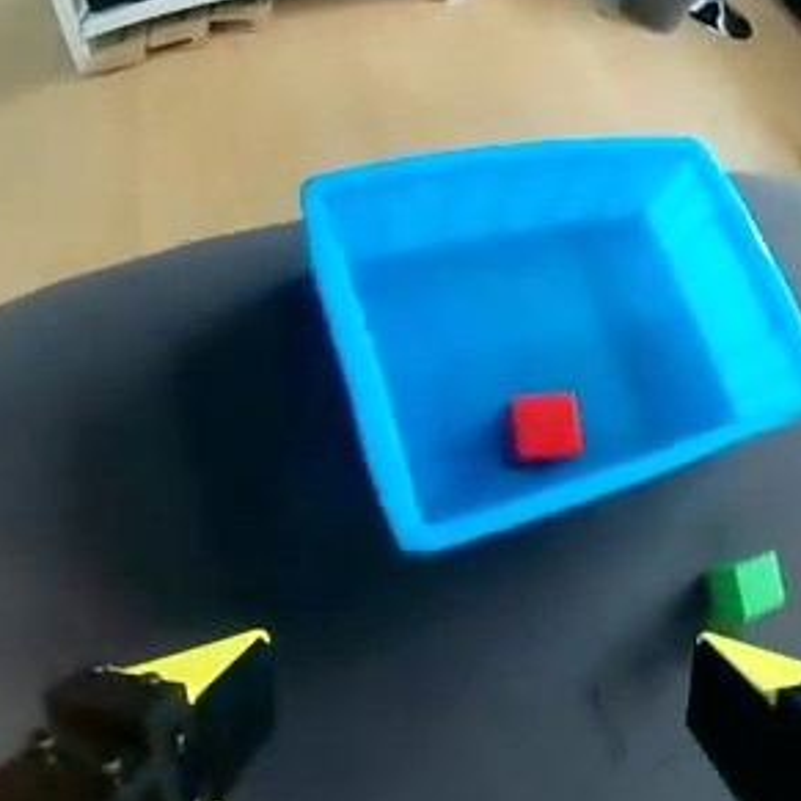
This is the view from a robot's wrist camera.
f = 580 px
### Can you estimate how far the green cube @ (747, 584) is from the red cube @ (540, 428)? Answer in cm.
13.6 cm

### Ignore everything else; how wide is the red cube @ (540, 428)? Answer in cm.
3.5 cm

